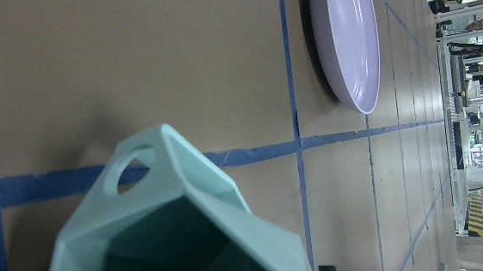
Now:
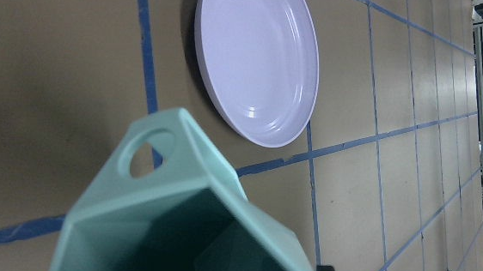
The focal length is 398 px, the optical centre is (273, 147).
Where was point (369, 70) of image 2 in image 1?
[391, 65]
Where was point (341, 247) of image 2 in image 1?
[388, 225]
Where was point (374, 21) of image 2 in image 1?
[390, 22]
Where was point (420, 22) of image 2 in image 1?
[412, 30]
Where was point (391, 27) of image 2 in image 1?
[398, 29]
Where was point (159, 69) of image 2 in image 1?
[290, 30]
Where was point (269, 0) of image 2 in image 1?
out of view
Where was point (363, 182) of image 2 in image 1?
[395, 167]
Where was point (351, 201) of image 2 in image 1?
[390, 184]
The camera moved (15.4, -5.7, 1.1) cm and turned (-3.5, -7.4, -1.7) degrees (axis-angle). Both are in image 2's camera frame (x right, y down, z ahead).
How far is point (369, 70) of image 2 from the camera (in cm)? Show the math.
Match in image 1: (391, 65)
Lens distortion: small
Without the rotation = (391, 65) rotated by (3.5, 7.4, 1.7) degrees = (455, 39)
Shift in x = 455 - 369 = 86 px
Pixels from centre = 455 - 273 = 182 px
Depth = (focal length * move right - pixels from centre * move ahead) / shift = (398 * 15.4 - 182 * 1.1) / 86 = (6129.2 - 200.2) / 86 = 5929 / 86 = 68.9 cm
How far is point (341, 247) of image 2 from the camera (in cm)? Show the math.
Match in image 1: (388, 225)
Lens distortion: small
Without the rotation = (388, 225) rotated by (3.5, 7.4, 1.7) degrees = (442, 207)
Shift in x = 442 - 341 = 101 px
Pixels from centre = 442 - 273 = 169 px
Depth = (focal length * move right - pixels from centre * move ahead) / shift = (398 * 15.4 - 169 * 1.1) / 101 = (6129.2 - 185.9) / 101 = 5943.3 / 101 = 58.8 cm
